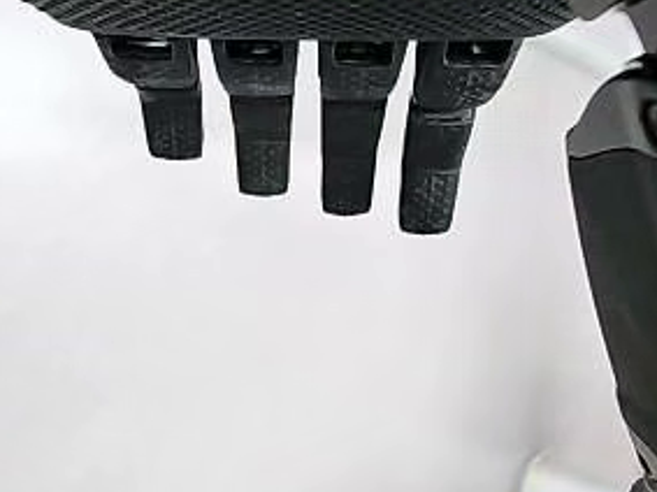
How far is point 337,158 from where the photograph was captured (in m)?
0.171

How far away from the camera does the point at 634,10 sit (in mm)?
74

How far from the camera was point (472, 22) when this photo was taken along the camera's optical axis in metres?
0.089

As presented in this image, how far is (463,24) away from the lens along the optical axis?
8.9 cm

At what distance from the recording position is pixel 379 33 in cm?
9.4

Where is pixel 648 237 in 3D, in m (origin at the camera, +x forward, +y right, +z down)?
(0.079, 0.035, -0.001)

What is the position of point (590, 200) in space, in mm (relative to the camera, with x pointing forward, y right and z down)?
(86, 32, -6)

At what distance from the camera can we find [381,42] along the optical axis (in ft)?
0.356

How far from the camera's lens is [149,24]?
0.089 m

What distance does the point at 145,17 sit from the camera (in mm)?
88

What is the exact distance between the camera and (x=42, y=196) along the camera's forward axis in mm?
703
